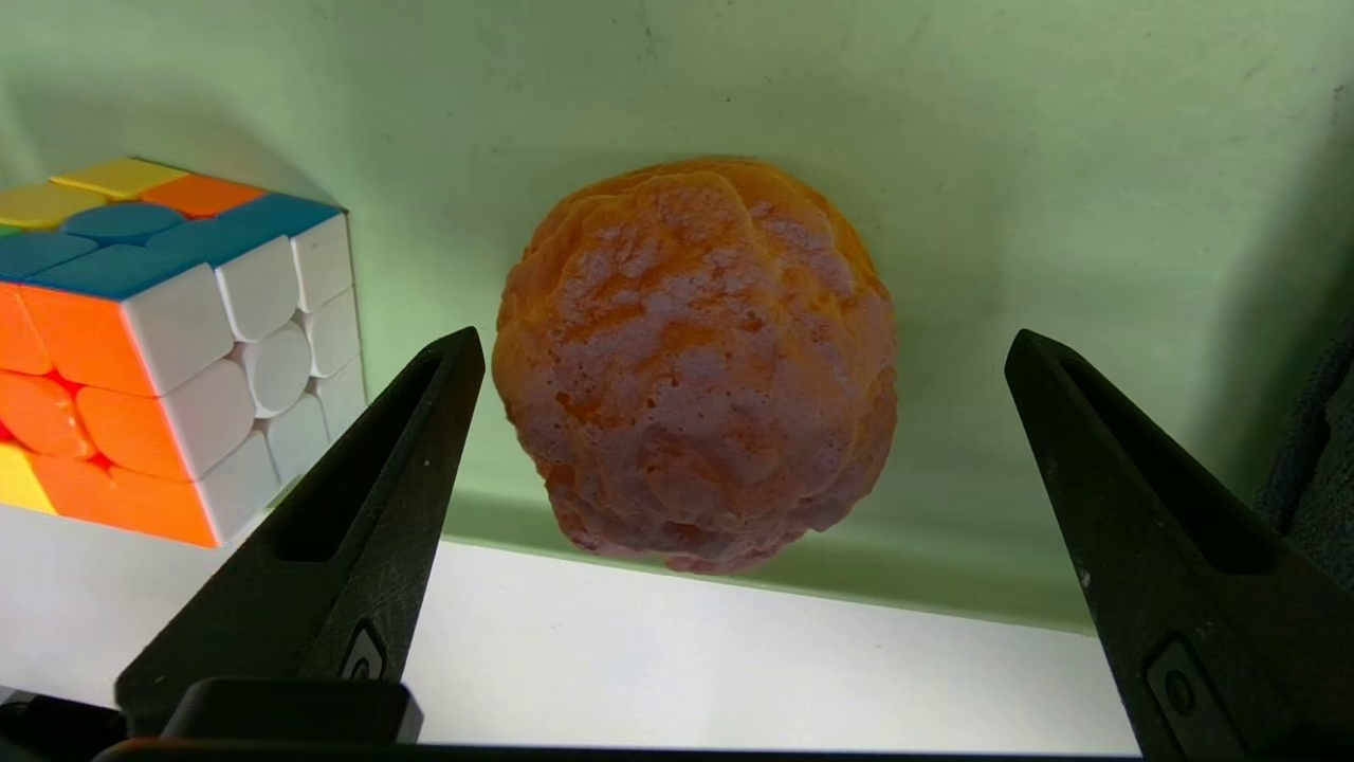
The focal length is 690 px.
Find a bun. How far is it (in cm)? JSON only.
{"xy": [698, 361], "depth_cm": 8.9}
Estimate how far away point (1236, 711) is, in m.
0.064
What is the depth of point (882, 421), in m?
0.103
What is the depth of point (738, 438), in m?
0.092
